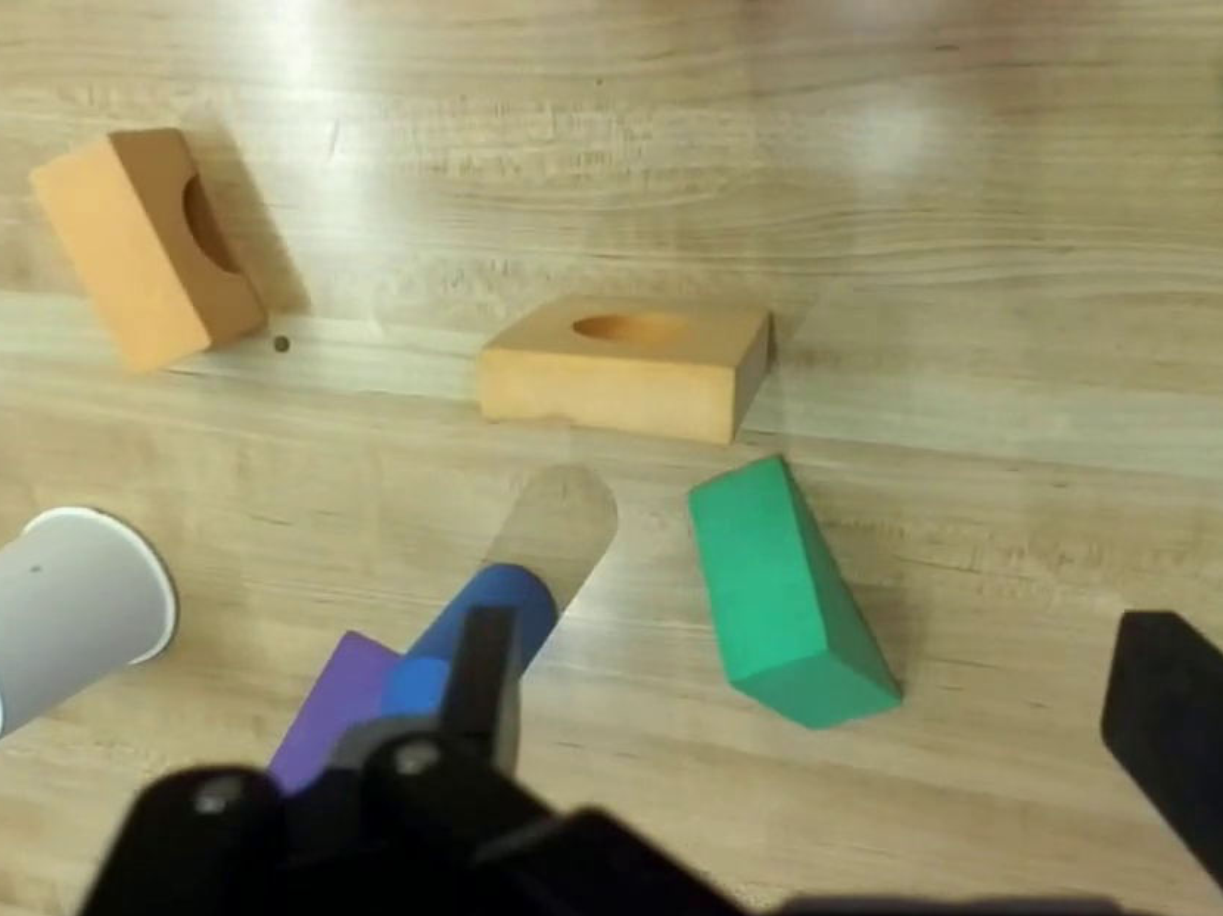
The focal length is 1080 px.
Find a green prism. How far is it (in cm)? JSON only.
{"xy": [803, 664], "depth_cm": 34.2}
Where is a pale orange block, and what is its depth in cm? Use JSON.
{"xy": [123, 193], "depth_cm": 35.9}
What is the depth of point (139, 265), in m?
0.37
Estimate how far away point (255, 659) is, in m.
0.47
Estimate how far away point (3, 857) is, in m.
0.57
